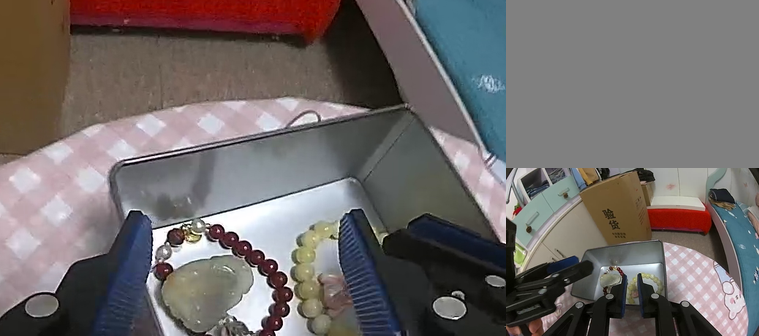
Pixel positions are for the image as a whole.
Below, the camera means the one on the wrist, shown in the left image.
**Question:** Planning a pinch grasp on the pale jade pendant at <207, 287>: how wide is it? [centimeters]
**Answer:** Around 2.9 centimeters

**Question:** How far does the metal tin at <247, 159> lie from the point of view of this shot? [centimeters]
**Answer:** Around 18.4 centimeters

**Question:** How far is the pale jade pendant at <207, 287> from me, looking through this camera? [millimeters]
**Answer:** Around 186 millimeters

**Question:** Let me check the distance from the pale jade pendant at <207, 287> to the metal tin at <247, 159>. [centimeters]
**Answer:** Around 6.0 centimeters

